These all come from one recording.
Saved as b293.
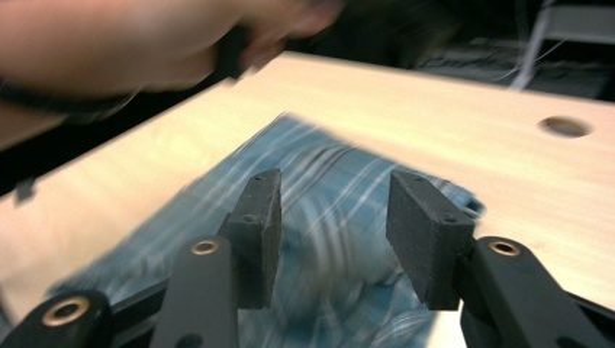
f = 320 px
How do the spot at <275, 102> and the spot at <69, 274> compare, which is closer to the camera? spot at <69, 274>
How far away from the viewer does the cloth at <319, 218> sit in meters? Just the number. 0.265
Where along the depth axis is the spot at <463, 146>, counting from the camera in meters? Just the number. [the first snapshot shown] 0.375
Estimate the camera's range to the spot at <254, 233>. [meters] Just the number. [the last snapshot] 0.071
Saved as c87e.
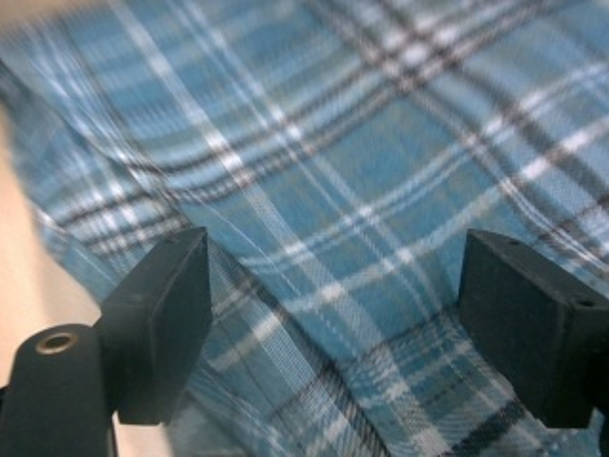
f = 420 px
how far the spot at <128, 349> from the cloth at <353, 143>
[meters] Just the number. 0.092
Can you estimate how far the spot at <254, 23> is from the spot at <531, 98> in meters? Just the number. 0.100
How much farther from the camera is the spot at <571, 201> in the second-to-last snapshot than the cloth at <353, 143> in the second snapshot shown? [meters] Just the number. 0.162
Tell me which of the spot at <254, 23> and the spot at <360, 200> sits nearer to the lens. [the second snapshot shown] spot at <360, 200>
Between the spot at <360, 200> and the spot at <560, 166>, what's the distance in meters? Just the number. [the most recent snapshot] 0.058
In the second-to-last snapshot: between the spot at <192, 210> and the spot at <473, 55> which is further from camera spot at <473, 55>
